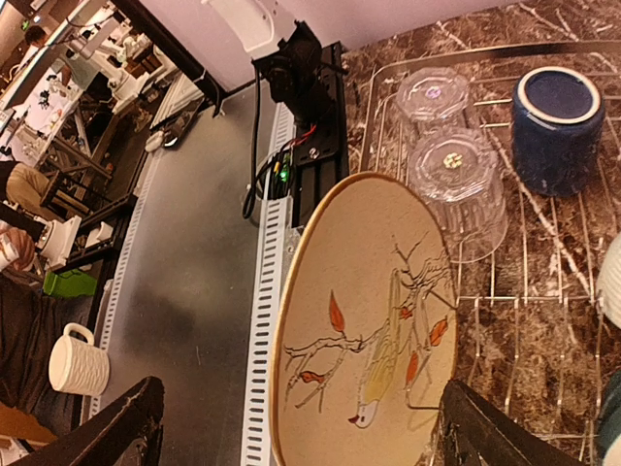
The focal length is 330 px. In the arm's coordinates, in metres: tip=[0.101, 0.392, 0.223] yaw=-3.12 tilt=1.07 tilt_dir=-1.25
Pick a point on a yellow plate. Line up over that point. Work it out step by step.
Yellow plate: at (365, 342)
Going straight down, the gripper lands at: (399, 404)
Gap right in the picture ≈ -0.006 m
Gap up in the picture ≈ 0.036 m
Picture right, in the arm's axes = (cos(yaw), sin(yaw)) = (cos(-3.12), sin(-3.12)) = (-1.000, -0.022)
Picture up, in the arm's axes = (-sin(yaw), cos(yaw)) = (0.022, -1.000)
Move = gap right × picture right + gap up × picture up = -0.006 × (-1.000, -0.022) + 0.036 × (0.022, -1.000) = (0.007, -0.036) m
Goal = tip + move = (0.101, 0.392) + (0.007, -0.036) = (0.108, 0.356) m
Distance to move = √(0.007² + (-0.036)²) = 0.037 m
Already lined up (within 0.02 m)? 0.037 ≥ 0.02, so no
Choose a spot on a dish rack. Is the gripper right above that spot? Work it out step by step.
Dish rack: at (539, 349)
Going straight down, the gripper lands at: (399, 404)
Gap right in the picture ≈ 0.113 m
Gap up in the picture ≈ 0.026 m
Picture right, in the arm's axes = (cos(yaw), sin(yaw)) = (cos(-3.12), sin(-3.12)) = (-1.000, -0.022)
Picture up, in the arm's axes = (-sin(yaw), cos(yaw)) = (0.022, -1.000)
Move = gap right × picture right + gap up × picture up = 0.113 × (-1.000, -0.022) + 0.026 × (0.022, -1.000) = (-0.112, -0.028) m
Goal = tip + move = (0.101, 0.392) + (-0.112, -0.028) = (-0.011, 0.364) m
Distance to move = √((-0.112)² + (-0.028)²) = 0.115 m
Lined up (within 0.02 m)? 0.115 ≥ 0.02, so no
